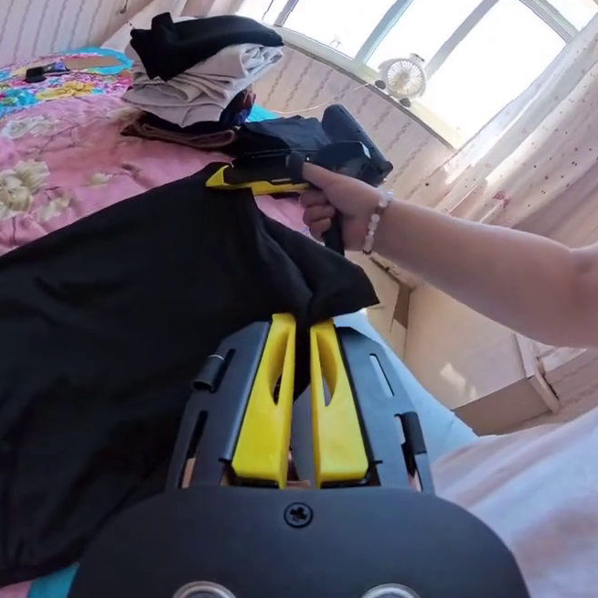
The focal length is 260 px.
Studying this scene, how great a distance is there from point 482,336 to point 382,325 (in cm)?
57.3

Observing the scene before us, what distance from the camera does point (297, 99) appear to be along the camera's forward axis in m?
1.245

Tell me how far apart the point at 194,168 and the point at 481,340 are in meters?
1.098

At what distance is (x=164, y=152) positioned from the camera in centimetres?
44.5

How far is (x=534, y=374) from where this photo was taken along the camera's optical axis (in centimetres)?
53.8

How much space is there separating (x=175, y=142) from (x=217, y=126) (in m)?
0.109

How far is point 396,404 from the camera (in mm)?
75

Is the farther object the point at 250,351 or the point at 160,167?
the point at 160,167

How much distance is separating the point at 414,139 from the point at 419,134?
0.122 feet

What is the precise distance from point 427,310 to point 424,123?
105.6 centimetres

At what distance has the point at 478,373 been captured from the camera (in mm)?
763

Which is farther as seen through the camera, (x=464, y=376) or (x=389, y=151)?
(x=389, y=151)

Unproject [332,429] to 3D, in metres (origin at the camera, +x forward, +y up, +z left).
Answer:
(0.069, -0.038, -0.010)

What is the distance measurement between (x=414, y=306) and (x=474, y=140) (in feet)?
3.428

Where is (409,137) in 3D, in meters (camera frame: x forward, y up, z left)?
(1.181, 0.892, -0.593)

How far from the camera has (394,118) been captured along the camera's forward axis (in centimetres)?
114.9

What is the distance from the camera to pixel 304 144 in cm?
51.0

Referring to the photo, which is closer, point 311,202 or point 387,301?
point 311,202

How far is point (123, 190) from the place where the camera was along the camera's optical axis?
33.4 cm

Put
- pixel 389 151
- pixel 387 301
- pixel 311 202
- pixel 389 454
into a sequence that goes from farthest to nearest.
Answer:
pixel 387 301, pixel 389 151, pixel 311 202, pixel 389 454

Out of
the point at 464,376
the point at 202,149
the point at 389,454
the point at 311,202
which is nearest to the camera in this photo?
the point at 389,454

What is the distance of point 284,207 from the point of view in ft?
1.687

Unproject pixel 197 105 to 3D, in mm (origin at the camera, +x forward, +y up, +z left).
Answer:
(413, 389, 204)
